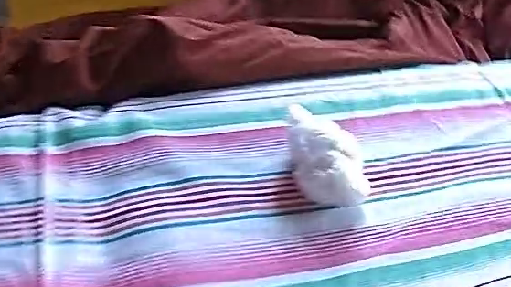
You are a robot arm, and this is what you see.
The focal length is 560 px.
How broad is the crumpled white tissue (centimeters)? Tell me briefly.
4.3 centimeters
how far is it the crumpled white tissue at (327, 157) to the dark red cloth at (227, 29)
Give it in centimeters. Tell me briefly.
Somewhere around 15.1 centimeters.
